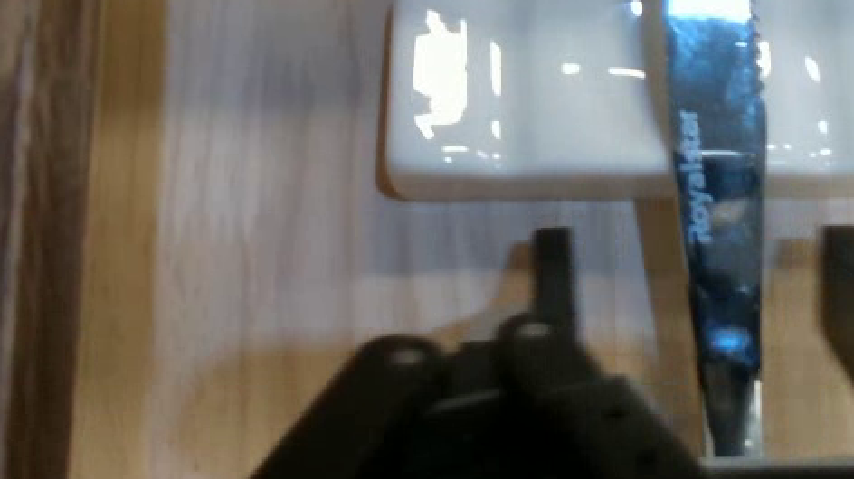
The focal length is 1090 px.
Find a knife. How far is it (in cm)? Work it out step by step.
Position in the image: (706, 9)
Edges: (670, 95), (760, 89)
Size in the image = sqrt((760 - 670)^2 + (95 - 89)^2) = 90 px
True size: about 1.6 cm
Depth = focal length * true size / size in the image = 1090 * 1.6 / 90 = 19.4 cm
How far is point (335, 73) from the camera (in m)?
0.23
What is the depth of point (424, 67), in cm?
20.6
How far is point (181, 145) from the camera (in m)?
0.23
